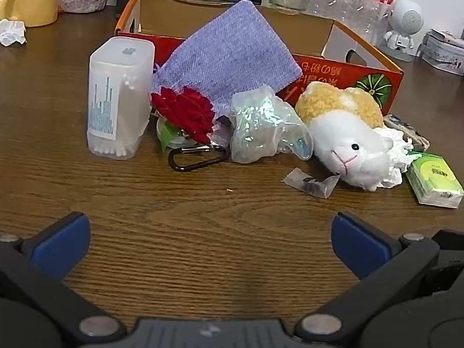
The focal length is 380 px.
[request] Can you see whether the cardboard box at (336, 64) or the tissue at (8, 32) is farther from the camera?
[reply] the tissue
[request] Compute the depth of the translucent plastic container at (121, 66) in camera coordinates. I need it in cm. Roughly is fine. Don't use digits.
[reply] twenty-seven centimetres
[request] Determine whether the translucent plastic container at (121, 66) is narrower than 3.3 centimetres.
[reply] no
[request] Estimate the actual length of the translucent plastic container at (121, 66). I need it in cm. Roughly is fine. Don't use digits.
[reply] ten centimetres
